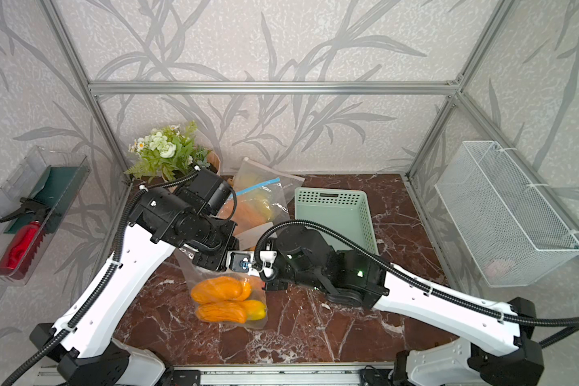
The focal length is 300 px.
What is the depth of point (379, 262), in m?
0.448
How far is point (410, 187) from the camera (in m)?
1.227
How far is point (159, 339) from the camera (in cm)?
82.6
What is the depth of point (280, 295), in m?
0.908
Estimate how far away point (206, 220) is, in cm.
53.2
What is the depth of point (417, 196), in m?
1.216
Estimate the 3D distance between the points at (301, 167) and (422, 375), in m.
0.832
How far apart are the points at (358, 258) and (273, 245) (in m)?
0.157
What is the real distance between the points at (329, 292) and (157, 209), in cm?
28.9
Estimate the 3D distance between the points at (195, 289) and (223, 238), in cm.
33.9
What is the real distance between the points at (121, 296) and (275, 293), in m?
0.580
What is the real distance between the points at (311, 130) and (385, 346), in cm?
74.4
